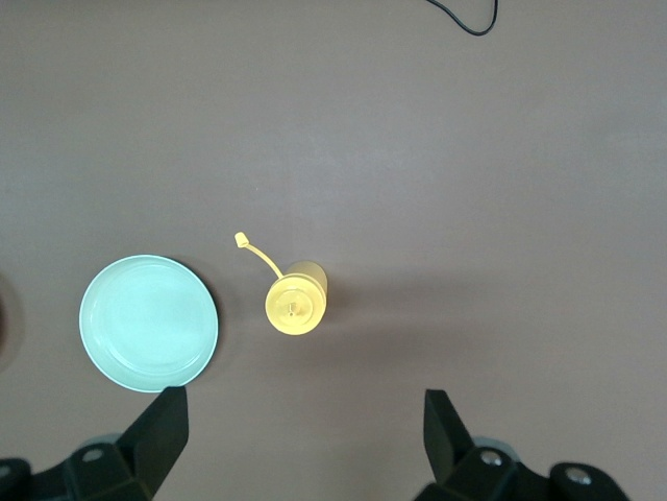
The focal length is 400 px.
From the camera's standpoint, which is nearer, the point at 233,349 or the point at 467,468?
the point at 467,468

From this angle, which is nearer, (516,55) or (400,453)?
(516,55)

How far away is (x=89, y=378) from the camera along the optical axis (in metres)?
0.60

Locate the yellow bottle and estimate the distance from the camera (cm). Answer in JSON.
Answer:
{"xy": [295, 302], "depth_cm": 41.0}

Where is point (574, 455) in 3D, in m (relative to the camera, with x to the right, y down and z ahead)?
(0.353, 0.301, 0.591)

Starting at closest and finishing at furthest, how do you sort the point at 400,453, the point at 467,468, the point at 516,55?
the point at 467,468 < the point at 516,55 < the point at 400,453

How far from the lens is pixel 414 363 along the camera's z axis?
585 mm

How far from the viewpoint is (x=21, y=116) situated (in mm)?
569

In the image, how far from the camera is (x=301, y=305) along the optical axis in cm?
41.0

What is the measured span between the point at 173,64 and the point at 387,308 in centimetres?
45.6

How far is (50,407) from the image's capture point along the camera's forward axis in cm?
60.5

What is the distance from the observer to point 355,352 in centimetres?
58.6

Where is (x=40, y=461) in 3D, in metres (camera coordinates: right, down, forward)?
(-0.453, 0.320, 0.612)

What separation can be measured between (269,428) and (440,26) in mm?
621

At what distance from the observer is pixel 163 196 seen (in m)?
0.57

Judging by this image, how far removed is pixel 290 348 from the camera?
23.13 inches

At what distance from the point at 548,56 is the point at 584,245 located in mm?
265

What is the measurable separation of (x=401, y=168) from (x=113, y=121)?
41.3cm
